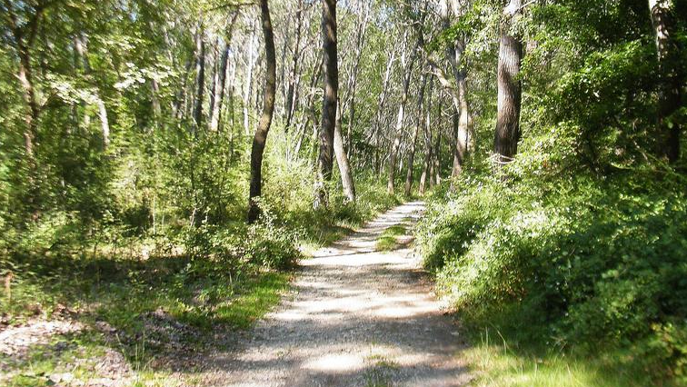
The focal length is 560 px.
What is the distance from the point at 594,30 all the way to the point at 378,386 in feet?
29.5

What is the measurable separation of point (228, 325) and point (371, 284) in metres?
3.42

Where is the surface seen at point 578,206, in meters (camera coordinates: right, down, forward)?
(3.46, 0.19, 7.89)

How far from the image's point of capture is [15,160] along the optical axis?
23.8 ft

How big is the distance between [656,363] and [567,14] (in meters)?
8.20

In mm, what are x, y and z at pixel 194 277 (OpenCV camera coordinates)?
(-2526, 1434, 9977)

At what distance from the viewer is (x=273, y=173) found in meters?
18.1

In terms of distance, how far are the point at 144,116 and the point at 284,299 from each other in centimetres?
552

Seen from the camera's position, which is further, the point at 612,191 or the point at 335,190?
the point at 335,190

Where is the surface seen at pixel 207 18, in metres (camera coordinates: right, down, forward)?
(-4.03, -5.29, 17.18)

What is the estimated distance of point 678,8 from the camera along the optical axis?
9.55 meters

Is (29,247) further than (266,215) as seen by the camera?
No

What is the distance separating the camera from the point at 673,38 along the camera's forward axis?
30.1 ft

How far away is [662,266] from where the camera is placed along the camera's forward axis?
194 inches

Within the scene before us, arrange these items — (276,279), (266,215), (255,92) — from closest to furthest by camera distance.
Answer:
(276,279), (266,215), (255,92)

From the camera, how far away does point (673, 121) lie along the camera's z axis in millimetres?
9282

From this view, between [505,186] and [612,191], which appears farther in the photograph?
[505,186]

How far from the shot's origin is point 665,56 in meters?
9.14

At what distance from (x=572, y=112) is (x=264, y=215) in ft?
24.3

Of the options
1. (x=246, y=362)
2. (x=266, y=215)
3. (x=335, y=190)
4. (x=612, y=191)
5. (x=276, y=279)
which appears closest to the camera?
(x=246, y=362)

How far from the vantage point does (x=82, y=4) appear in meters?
12.6

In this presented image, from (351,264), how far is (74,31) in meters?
8.09

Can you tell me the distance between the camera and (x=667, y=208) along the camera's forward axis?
6.20 m
